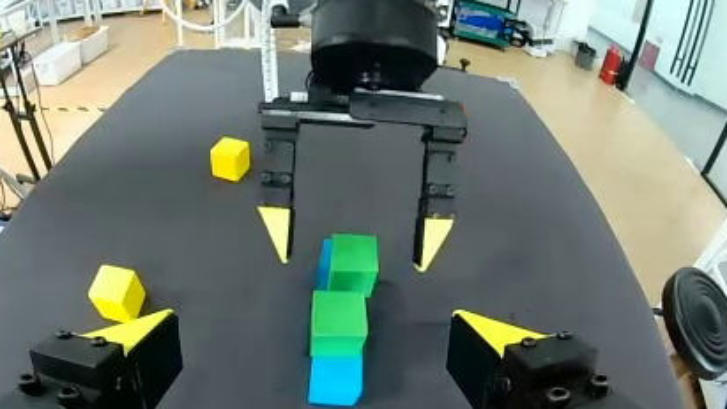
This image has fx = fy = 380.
Input: Hey, how wide's the green cube seen at [338, 330], in millimeters?
Output: 30 millimeters
Input: For my depth test, please say which of the yellow cube seen at [117, 291] and the green cube seen at [338, 330] is the farther object.
Output: the yellow cube
Input: Quick check: how far is the yellow cube seen at [117, 291] from the green cube seen at [338, 330], in millimeters?
Output: 155 millimeters
